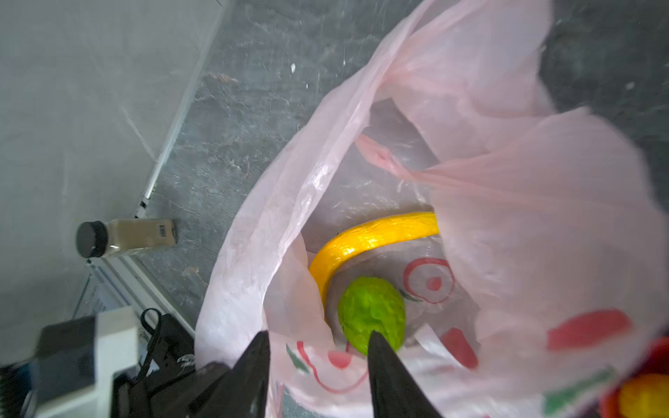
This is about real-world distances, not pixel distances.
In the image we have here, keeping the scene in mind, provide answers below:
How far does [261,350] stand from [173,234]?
36.1 centimetres

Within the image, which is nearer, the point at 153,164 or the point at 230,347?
the point at 230,347

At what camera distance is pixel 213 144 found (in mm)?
362

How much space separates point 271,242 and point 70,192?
0.442m

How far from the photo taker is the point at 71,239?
419 millimetres

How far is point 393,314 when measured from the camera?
213mm

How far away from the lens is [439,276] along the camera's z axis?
0.248 m

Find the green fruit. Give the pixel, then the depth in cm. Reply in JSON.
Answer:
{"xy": [372, 311], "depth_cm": 21.5}

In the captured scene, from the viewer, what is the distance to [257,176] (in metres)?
0.332

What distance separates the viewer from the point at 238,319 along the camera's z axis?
181mm

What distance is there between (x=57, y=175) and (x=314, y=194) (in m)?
0.459

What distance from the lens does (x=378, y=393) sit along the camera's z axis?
0.257 feet

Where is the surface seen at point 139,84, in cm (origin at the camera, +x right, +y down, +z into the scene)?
(-29.9, -19.4, 38.8)

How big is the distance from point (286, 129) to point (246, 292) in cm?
21.6

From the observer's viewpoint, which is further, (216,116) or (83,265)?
(83,265)

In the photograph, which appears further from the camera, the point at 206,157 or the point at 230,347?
the point at 206,157

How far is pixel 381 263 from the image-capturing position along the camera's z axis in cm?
26.8

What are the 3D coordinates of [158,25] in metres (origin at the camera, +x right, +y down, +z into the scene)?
(-0.256, -0.272, 0.370)
